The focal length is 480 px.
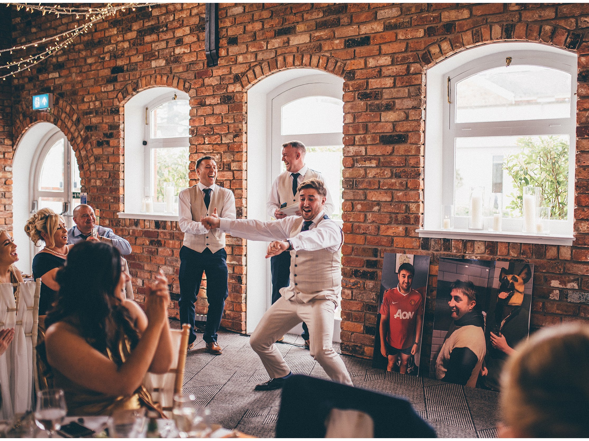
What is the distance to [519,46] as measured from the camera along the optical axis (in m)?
3.51

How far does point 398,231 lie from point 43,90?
486 cm

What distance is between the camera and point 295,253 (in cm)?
306

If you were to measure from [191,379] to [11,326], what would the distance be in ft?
5.08

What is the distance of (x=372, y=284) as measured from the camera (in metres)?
3.87

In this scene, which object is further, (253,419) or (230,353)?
(230,353)

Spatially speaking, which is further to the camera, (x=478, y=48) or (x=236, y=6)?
(x=236, y=6)

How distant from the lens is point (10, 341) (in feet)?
7.13

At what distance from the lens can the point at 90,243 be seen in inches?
67.3

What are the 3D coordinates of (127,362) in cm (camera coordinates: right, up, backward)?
(-55, -47, -160)

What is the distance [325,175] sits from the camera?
4.56 metres

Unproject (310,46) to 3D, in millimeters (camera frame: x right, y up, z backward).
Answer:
(138, 1468, -4070)

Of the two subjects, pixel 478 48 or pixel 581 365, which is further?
pixel 478 48

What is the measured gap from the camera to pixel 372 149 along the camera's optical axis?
3824mm

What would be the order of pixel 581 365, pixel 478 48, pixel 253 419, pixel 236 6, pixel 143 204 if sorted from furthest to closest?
pixel 143 204 → pixel 236 6 → pixel 478 48 → pixel 253 419 → pixel 581 365

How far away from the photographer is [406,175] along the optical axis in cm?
368

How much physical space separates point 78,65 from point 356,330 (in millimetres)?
4425

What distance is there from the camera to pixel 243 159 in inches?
178

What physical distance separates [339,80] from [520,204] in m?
1.86

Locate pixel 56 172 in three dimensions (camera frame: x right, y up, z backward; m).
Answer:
(-3.26, 0.66, -6.65)

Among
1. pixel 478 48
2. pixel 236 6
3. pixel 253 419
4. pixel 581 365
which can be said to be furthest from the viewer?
pixel 236 6

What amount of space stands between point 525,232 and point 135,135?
4167mm

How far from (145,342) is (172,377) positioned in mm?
284
